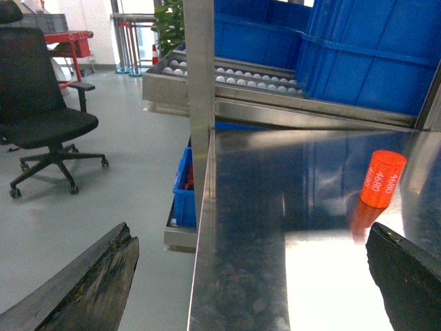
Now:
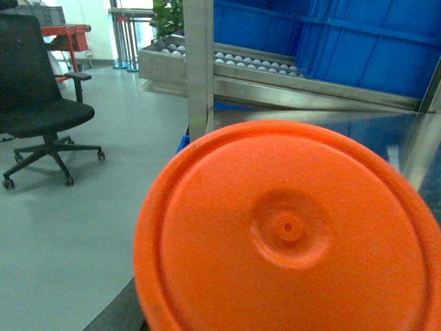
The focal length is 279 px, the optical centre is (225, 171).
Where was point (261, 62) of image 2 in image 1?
[261, 76]
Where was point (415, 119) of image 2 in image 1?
[410, 138]
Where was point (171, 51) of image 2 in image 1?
[173, 68]
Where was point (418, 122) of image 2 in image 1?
[413, 141]
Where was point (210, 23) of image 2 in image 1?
[211, 50]
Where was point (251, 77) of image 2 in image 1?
[252, 98]
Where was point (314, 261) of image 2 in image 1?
out of view
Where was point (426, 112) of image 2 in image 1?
[421, 130]
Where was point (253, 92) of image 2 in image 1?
[254, 112]
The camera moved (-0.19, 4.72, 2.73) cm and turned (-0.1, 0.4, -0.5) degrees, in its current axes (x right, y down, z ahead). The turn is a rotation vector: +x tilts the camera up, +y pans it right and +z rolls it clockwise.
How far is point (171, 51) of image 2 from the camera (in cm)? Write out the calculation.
In image 1: (173, 68)
Lens distortion: small
Corrected for the turn = (173, 68) rotated by (0.1, -0.4, 0.5) degrees = (172, 67)
Shift in y = 67 - 51 = 16 px
Pixels from centre = 67 - 171 = -104 px
Depth = (focal length × move down - pixels from centre × move ahead) / shift = (279 × 4.72 - (-104) × 2.73) / 16 = (1316.88 - (-283.92)) / 16 = 1600.8 / 16 = 100.0 cm
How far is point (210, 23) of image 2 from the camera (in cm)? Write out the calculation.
In image 1: (211, 50)
Lens distortion: small
Corrected for the turn = (211, 50) rotated by (0.1, -0.4, 0.5) degrees = (210, 49)
Shift in y = 49 - 23 = 26 px
Pixels from centre = 49 - 171 = -122 px
Depth = (focal length × move down - pixels from centre × move ahead) / shift = (279 × 4.72 - (-122) × 2.73) / 26 = (1316.88 - (-333.06)) / 26 = 1649.94 / 26 = 63.5 cm
